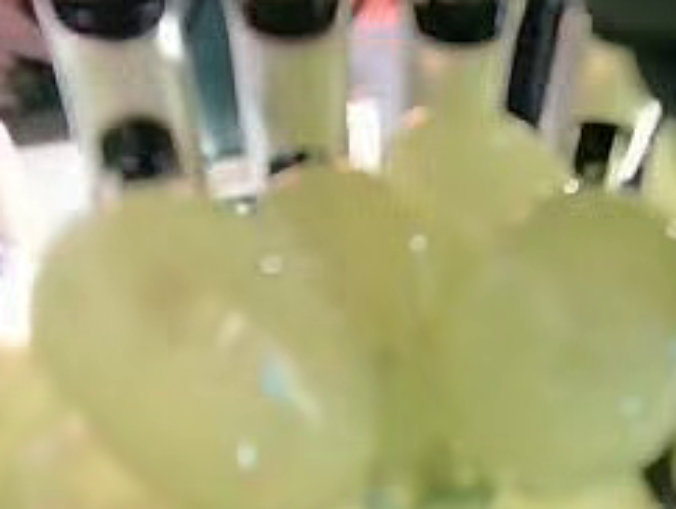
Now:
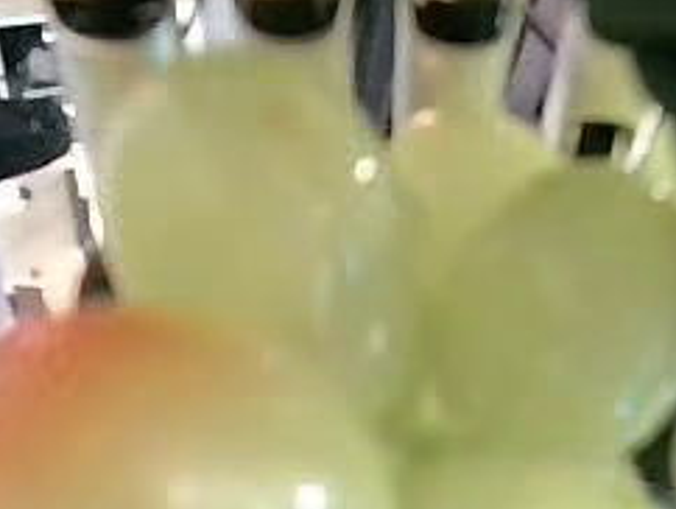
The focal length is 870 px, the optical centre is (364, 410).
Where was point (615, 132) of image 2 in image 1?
on the gripper
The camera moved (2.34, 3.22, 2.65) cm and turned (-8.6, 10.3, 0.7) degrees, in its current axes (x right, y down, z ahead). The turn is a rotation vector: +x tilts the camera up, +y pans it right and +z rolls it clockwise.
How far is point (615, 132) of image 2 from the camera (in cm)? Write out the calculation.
In image 1: it moves with the camera, so can't triangulate
Depth by eye ≈ 11.2 cm
